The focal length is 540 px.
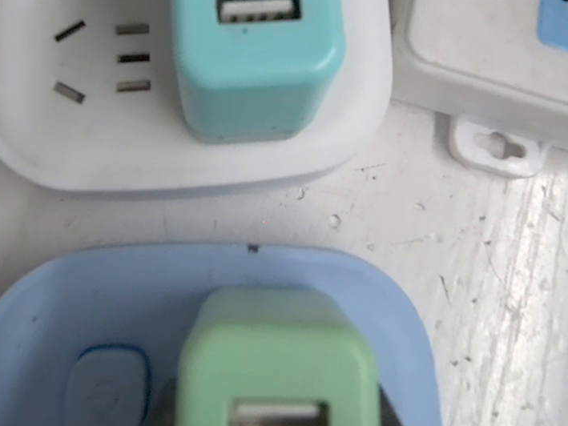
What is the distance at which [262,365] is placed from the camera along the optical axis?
7.6 centimetres

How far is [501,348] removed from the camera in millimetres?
157

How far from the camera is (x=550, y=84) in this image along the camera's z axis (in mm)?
129

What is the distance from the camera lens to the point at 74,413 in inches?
4.54

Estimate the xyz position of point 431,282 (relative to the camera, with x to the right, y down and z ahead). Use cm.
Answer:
(4.0, 1.6, 15.5)

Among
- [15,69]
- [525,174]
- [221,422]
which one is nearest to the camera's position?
[221,422]

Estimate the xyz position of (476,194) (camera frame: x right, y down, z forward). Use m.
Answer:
(0.055, -0.006, 0.157)

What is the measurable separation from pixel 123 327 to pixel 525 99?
0.10 m

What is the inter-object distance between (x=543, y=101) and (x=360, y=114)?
1.79 inches

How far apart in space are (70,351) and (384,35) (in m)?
0.10

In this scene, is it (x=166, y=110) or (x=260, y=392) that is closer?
(x=260, y=392)

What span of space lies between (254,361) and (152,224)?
78 millimetres

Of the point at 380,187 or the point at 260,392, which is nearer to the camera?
the point at 260,392

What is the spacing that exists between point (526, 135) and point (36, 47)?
12.8cm

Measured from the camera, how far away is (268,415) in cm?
7.6

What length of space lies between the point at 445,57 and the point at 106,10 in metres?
0.08

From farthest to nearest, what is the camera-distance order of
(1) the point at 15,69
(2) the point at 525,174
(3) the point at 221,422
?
(2) the point at 525,174 → (1) the point at 15,69 → (3) the point at 221,422

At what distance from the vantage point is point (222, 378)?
2.95 inches

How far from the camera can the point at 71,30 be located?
0.381 feet

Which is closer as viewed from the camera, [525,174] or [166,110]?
[166,110]

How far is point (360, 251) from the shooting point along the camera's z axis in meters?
0.15

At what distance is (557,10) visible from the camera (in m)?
0.13

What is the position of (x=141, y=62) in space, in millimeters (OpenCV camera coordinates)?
(-32, -32, 118)
